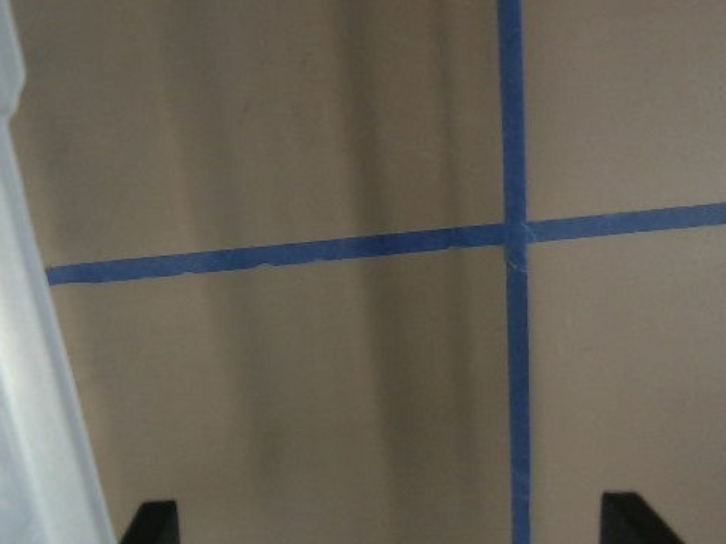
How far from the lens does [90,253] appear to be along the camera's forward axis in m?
0.312

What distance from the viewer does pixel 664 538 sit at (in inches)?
4.94

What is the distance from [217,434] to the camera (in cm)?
34.5

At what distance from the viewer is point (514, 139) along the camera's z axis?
307 millimetres

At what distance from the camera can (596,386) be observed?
0.347 metres

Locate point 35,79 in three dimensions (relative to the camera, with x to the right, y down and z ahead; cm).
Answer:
(-13.8, -8.1, 28.6)

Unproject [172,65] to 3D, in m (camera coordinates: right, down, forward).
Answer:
(-0.080, -0.087, 0.288)

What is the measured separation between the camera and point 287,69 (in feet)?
0.957

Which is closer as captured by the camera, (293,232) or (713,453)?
(293,232)

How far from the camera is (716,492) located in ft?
1.217

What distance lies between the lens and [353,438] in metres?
0.350

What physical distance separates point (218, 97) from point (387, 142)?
75mm

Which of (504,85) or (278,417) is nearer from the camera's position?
(504,85)

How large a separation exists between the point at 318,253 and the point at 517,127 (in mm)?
104

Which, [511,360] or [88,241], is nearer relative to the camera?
[88,241]

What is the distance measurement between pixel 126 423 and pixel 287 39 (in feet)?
0.653

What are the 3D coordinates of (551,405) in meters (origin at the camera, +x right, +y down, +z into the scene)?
(0.093, 0.066, 0.350)

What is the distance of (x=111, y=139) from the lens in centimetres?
29.6

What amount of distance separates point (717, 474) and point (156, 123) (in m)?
0.328

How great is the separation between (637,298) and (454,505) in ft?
0.459

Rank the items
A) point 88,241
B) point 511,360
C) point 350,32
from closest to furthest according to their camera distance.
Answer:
point 350,32, point 88,241, point 511,360

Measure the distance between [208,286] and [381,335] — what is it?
8.5 cm

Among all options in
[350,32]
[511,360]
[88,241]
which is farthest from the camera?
[511,360]
